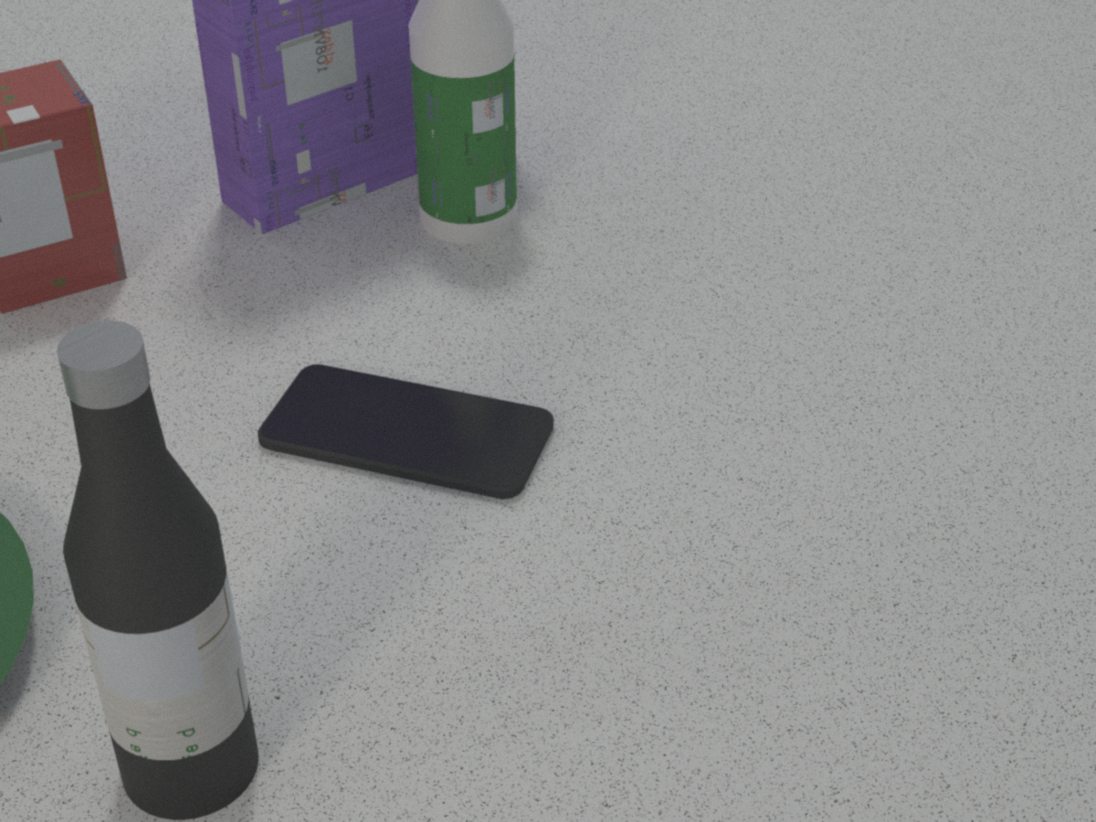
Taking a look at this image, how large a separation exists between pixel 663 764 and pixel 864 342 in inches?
13.56

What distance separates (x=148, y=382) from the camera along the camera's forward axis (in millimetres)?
585

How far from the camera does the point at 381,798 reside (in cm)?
70.6

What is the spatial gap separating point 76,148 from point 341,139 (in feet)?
0.589

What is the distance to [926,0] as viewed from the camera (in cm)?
133.6

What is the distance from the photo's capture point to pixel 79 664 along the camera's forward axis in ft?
2.518

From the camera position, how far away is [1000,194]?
109.8 cm

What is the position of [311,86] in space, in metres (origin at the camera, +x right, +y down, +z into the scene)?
(-0.149, -0.205, 1.025)

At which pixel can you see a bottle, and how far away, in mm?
[152, 590], 613 mm

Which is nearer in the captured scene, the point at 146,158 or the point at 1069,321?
the point at 1069,321

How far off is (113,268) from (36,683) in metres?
0.333

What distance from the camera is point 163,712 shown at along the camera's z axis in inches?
25.76

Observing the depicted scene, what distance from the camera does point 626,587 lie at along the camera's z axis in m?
0.807

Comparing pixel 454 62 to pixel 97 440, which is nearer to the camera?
pixel 97 440

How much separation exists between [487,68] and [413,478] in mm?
268

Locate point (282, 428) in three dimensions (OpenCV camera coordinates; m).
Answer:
(-0.146, 0.010, 0.891)

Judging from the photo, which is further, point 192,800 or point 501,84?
point 501,84

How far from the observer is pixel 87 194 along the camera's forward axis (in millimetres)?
974
